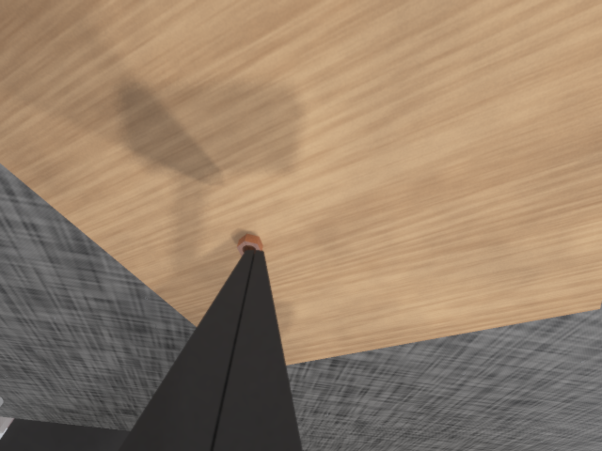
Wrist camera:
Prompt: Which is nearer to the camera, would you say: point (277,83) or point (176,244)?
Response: point (277,83)

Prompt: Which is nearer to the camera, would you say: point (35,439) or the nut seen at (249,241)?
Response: the nut seen at (249,241)

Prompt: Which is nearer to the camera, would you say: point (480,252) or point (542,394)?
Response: point (480,252)

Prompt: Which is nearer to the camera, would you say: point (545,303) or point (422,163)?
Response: point (422,163)

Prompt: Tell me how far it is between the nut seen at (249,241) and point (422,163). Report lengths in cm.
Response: approximately 10.0 centimetres

